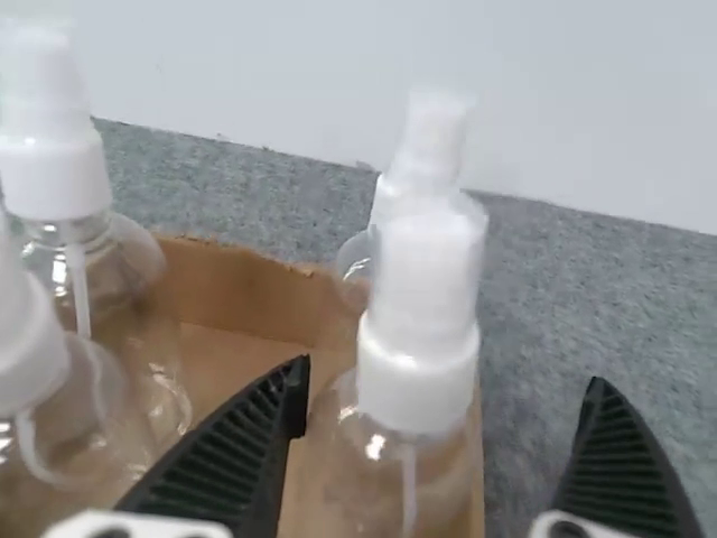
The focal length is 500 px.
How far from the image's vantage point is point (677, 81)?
29.5cm

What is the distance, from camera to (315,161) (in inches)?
13.66

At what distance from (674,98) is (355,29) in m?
0.193

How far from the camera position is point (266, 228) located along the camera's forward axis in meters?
0.306

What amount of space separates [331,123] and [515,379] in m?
0.189

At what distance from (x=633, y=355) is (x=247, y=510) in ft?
0.813

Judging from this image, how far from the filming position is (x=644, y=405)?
0.246m

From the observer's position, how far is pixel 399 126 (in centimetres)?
31.9

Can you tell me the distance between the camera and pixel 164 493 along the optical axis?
0.265 ft

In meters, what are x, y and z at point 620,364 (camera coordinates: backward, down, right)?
(-0.264, 0.049, 0.131)

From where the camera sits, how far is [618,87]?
0.980 feet

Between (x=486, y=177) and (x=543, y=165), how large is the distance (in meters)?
0.037

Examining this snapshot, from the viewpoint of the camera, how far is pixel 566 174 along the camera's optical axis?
333mm

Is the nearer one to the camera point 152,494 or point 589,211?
point 152,494

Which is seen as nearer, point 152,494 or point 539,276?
point 152,494

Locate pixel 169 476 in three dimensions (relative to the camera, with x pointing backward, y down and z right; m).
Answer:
(-0.083, 0.034, -0.033)
